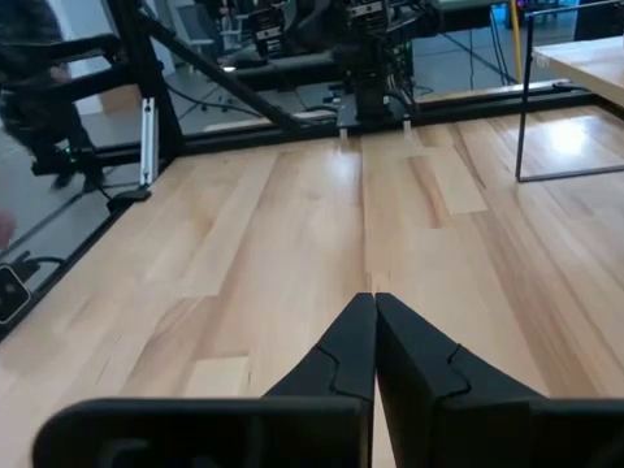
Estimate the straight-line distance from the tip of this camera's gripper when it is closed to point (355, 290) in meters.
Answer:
0.26

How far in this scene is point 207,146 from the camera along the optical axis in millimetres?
763

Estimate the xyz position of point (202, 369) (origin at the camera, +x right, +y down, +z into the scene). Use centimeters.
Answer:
(-8.2, 10.3, 32.3)

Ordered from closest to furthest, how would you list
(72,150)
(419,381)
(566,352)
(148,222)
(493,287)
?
(419,381)
(566,352)
(493,287)
(148,222)
(72,150)

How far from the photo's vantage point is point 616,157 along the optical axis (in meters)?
0.49

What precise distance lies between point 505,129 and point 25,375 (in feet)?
2.16

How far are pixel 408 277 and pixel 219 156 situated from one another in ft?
1.58

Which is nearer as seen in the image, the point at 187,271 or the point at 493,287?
the point at 493,287

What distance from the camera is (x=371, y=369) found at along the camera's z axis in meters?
0.07

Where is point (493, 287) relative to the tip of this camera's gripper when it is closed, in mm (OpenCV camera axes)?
(133, 25, 231)

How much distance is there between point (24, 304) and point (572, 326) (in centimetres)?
48.4

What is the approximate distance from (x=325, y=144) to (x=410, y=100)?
0.16m

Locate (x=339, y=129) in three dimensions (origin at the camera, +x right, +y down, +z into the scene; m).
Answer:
(0.048, -0.175, 0.705)

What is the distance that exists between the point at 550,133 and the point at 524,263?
32.9cm

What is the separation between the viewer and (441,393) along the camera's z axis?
59 millimetres

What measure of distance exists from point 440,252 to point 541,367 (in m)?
0.15

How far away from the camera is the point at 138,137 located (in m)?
0.82

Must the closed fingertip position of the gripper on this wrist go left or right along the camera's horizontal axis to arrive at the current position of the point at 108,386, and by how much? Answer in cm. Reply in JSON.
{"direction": "left", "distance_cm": 17.2}

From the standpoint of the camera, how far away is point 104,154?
80.2 cm

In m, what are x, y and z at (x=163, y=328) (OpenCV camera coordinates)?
(-0.129, 0.082, 0.374)

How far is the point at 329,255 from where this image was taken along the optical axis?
1.392 feet

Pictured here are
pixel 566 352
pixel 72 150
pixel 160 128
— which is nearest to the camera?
pixel 566 352

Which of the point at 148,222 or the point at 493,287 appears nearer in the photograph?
the point at 493,287

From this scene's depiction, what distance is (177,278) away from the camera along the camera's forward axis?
0.44m

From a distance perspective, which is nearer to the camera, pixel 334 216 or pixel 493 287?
pixel 493 287

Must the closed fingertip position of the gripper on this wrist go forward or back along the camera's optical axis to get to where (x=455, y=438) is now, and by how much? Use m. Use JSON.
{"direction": "back", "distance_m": 0.055}

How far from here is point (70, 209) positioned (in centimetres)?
65.5
